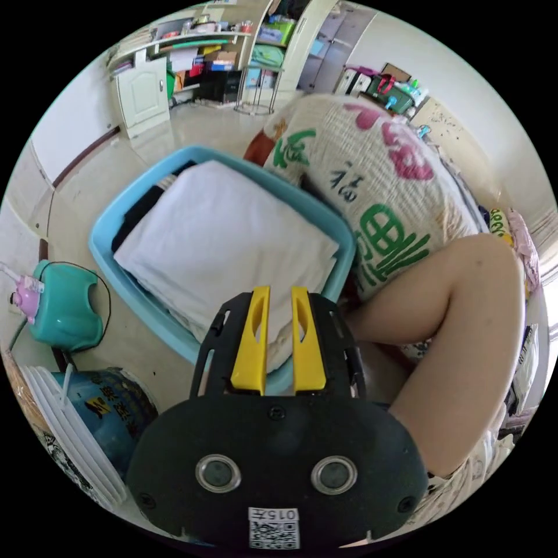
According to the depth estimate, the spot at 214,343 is 7.7 cm from the camera.
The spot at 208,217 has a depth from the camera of 32.6 cm.
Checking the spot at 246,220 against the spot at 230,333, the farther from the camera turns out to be the spot at 246,220.
